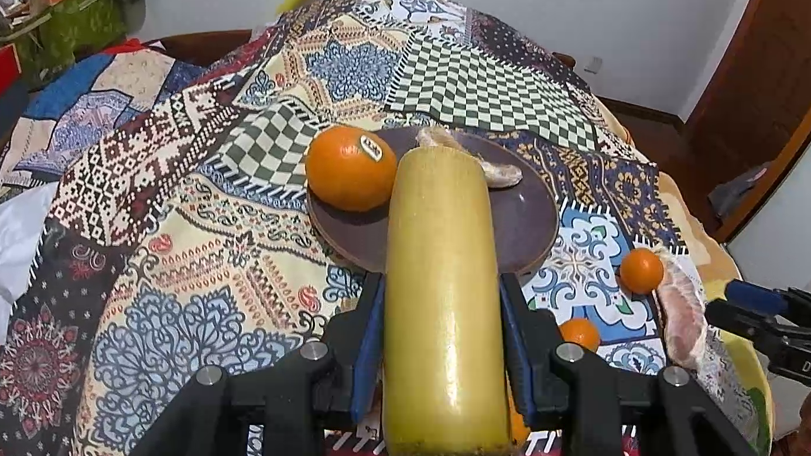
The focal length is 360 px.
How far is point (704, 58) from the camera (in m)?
1.67
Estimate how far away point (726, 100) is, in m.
1.56
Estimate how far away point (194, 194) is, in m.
0.21
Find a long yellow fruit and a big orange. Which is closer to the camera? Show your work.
Long yellow fruit: at (448, 439), depth ≈ 7.3 cm
Big orange: at (350, 165), depth ≈ 22.5 cm
Depths: 7.3 < 22.5
Closer to the camera: long yellow fruit
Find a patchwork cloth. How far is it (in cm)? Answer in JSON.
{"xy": [181, 254], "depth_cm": 18.2}
